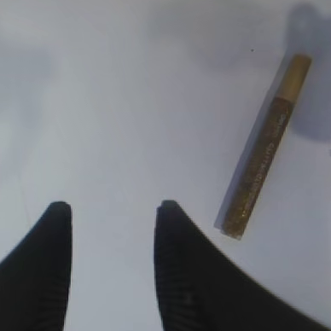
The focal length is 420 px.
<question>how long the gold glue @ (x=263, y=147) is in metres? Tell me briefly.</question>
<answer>Somewhere around 0.129 m.</answer>
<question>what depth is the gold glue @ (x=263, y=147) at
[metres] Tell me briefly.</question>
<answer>Roughly 0.280 m from the viewpoint.</answer>
